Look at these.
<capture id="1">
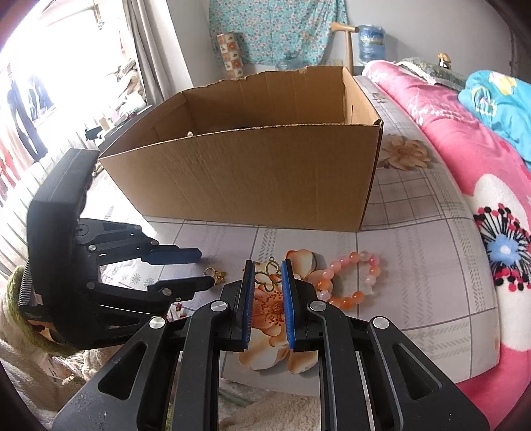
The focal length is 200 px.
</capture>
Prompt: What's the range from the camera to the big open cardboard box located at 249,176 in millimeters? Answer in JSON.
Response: {"answer_mm": 156}

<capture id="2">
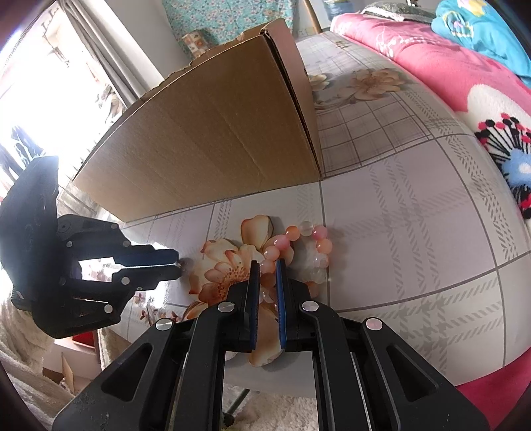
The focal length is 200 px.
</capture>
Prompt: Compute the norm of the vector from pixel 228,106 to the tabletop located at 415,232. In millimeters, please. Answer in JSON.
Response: {"answer_mm": 127}

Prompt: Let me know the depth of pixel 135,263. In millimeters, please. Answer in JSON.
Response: {"answer_mm": 147}

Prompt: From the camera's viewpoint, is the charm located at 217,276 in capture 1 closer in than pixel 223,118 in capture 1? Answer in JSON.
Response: {"answer": true}

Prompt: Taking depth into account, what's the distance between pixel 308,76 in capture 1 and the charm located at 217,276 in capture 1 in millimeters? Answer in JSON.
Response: {"answer_mm": 301}

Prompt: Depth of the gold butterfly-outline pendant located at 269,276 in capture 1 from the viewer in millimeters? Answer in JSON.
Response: {"answer_mm": 178}

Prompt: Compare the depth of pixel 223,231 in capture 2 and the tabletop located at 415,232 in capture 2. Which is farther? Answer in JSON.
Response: {"answer": "pixel 223,231 in capture 2"}

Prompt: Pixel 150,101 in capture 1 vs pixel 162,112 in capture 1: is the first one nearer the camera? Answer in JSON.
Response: {"answer": false}

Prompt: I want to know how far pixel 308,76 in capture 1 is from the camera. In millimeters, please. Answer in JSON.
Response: {"answer_mm": 253}

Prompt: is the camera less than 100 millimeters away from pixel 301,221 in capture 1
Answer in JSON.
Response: {"answer": false}

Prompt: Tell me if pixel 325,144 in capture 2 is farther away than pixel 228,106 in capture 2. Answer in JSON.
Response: {"answer": true}

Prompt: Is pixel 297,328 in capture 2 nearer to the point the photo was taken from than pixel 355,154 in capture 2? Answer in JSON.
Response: {"answer": true}

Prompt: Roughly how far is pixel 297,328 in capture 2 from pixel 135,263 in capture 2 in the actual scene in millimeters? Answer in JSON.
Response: {"answer_mm": 150}

